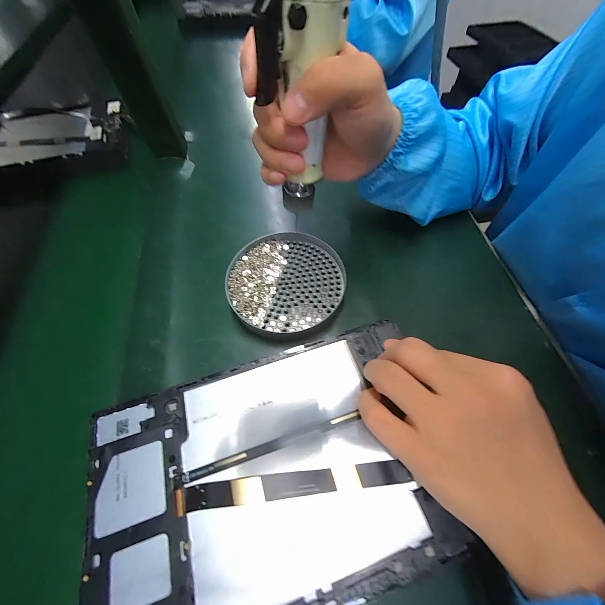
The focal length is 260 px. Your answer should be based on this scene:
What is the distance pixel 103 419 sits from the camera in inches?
7.22

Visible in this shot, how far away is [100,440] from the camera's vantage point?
176 millimetres

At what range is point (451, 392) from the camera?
0.14 meters

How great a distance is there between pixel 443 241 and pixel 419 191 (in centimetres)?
8.5

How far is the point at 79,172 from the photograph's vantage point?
0.35m

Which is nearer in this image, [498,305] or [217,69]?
[498,305]

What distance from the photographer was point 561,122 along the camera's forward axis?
20.5cm

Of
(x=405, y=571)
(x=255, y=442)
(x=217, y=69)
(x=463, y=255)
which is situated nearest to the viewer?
(x=405, y=571)

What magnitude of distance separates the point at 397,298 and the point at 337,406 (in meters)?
0.23

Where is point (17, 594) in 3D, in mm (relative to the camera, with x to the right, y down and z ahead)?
(-256, 262, 231)

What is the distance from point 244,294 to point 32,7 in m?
1.91

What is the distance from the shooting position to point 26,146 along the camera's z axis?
1.173 feet

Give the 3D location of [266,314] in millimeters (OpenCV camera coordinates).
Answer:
(-33, 11, 240)

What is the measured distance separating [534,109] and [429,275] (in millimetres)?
160

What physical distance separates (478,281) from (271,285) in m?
0.22

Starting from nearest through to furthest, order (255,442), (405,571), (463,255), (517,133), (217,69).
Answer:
(405,571) < (517,133) < (463,255) < (255,442) < (217,69)

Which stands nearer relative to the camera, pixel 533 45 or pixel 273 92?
pixel 273 92

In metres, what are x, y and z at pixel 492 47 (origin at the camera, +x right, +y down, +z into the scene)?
(0.905, -1.212, 1.223)

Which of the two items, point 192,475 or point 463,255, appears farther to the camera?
point 463,255

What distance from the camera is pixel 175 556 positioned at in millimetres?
150

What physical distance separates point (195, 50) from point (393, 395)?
0.78m

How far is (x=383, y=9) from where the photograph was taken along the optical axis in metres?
0.44

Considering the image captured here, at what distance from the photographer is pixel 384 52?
474 millimetres
